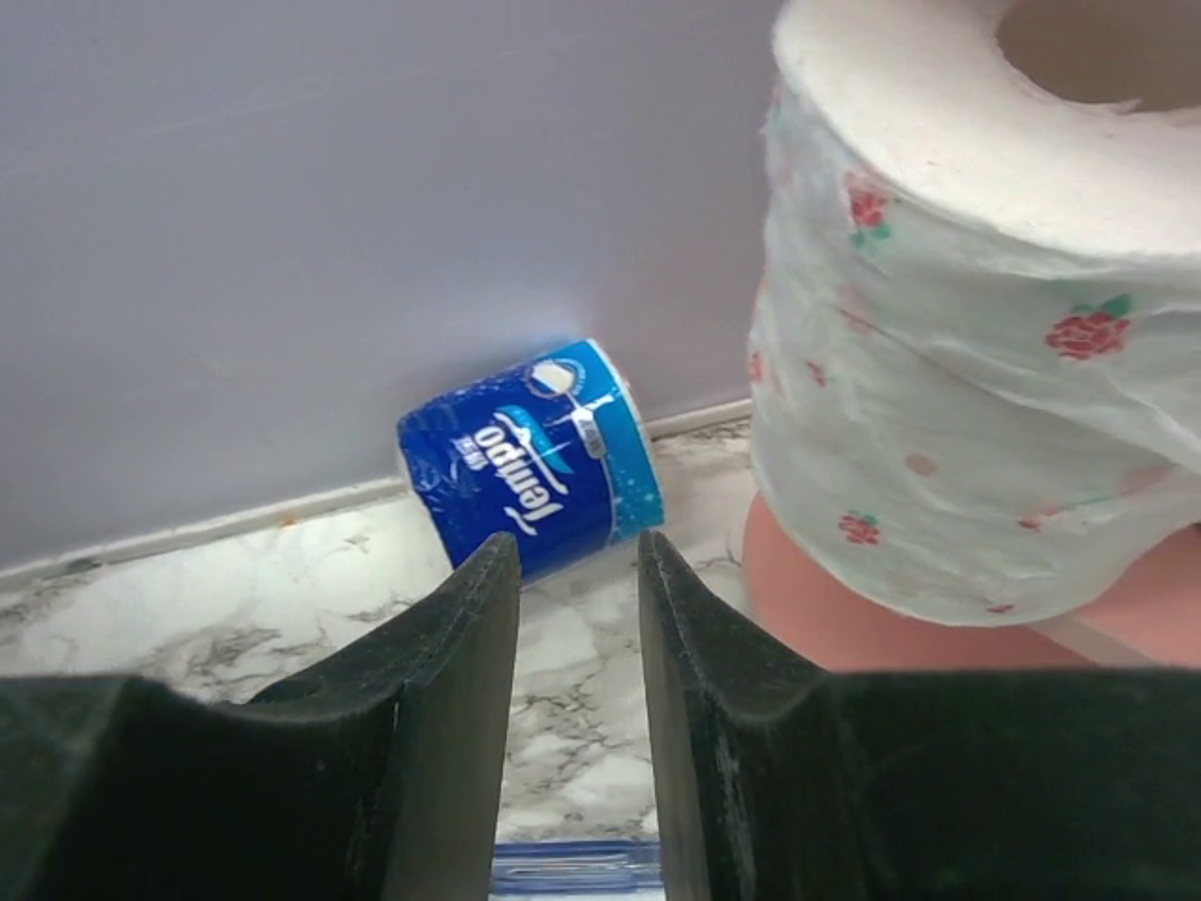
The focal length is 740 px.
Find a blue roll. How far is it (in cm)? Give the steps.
Location: (535, 451)
Endpoints: (428, 511), (641, 426)
Size in pixels = √((641 - 428)² + (511 - 426)²) = 229 px
True size ≈ 10.6 cm
Distance = focal length · true size / size in pixels = 740 · 10.6 / 229 = 34.3 cm
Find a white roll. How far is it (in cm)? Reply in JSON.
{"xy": [978, 329], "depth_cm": 10.6}
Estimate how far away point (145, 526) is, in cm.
46.5
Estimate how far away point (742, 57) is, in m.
0.309
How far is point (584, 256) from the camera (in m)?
0.372
